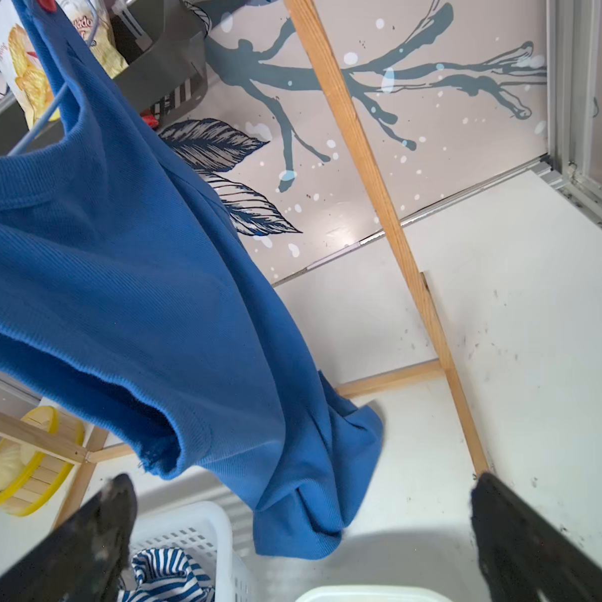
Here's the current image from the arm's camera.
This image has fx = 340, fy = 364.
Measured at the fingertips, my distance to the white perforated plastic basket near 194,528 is 0.28m.
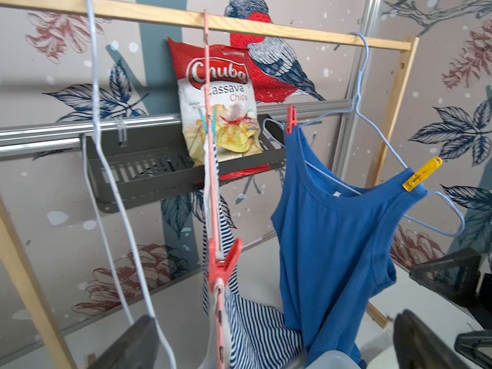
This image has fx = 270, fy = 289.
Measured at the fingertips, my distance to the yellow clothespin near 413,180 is 0.34m.
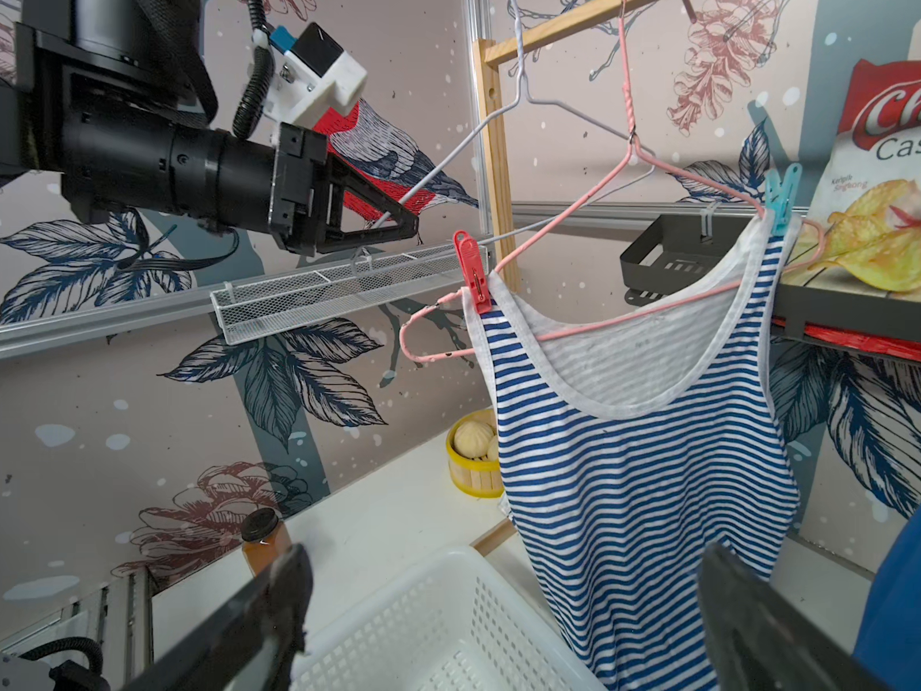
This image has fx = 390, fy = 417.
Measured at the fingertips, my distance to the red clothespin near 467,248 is 0.20m.
